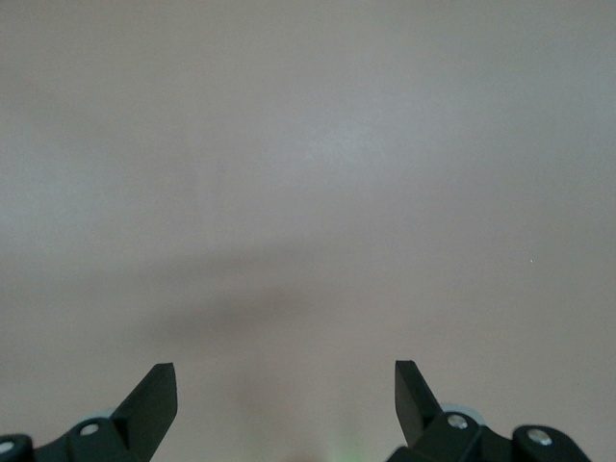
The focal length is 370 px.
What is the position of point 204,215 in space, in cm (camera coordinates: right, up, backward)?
(-18.7, 3.1, -65.7)

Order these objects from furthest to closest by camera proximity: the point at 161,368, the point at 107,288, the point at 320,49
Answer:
the point at 107,288, the point at 320,49, the point at 161,368

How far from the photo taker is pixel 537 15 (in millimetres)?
612

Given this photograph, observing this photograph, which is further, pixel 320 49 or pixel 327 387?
pixel 327 387

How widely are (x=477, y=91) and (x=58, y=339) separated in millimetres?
873

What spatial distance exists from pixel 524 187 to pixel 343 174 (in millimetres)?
318

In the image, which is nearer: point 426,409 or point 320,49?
point 426,409

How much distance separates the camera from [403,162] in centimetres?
64.6

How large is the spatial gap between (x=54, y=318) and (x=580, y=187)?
976 mm

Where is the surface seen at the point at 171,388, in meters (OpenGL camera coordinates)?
(-0.057, -0.064, -0.151)

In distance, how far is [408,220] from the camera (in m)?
0.66

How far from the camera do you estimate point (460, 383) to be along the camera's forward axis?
694mm

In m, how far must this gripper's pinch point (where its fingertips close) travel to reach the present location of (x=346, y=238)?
0.51

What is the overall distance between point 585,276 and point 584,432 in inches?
12.05

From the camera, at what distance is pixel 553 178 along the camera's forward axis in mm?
646

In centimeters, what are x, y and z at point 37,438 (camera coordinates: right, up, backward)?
(-52.6, -39.6, -71.1)

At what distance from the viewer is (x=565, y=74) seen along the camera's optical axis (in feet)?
2.05

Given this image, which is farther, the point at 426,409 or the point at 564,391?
the point at 564,391

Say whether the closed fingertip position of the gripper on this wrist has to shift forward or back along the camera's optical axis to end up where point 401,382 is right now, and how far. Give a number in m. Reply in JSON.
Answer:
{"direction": "back", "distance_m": 0.021}

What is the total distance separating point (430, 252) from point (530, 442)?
592 mm

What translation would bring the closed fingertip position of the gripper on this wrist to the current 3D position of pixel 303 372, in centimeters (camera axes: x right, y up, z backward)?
(-0.2, -20.2, -53.0)

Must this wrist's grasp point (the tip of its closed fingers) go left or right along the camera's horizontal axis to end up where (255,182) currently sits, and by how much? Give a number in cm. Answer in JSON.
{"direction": "left", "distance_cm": 8.5}

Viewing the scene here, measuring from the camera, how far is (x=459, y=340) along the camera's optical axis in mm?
684

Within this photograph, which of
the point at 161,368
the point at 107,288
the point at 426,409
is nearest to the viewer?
the point at 426,409

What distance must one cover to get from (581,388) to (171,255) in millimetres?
802

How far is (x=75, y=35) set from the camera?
61.7cm

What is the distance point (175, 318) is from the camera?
2.232 ft
